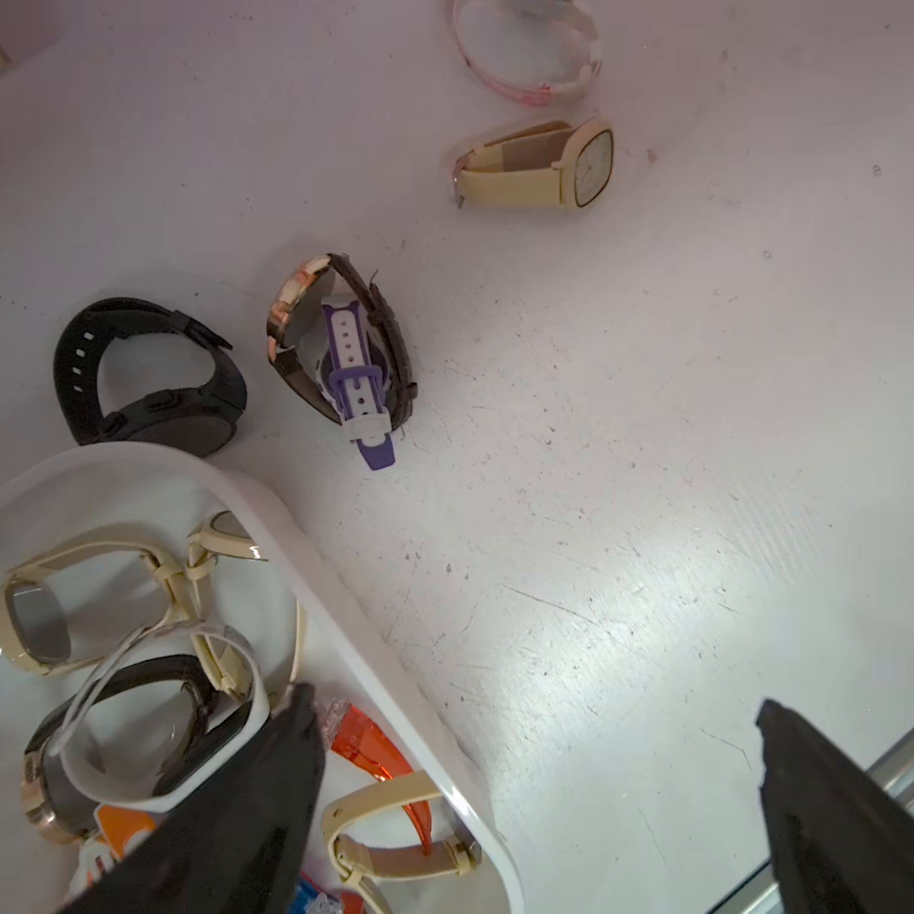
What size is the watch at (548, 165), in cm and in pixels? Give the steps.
True size ≈ 7.3 cm
Endpoints: (454, 173), (612, 161)
Size in the image = sqrt((612 - 454)^2 + (173 - 161)^2) = 158 px
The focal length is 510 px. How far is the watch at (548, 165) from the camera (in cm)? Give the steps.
Distance = focal length * true size / size in the image = 510 * 7.3 / 158 = 23.6 cm
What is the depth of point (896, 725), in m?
0.283
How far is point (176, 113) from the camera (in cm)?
22.5
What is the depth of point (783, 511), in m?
0.270
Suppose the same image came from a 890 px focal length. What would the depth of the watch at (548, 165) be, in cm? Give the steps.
Distance = focal length * true size / size in the image = 890 * 7.3 / 158 = 41.1 cm
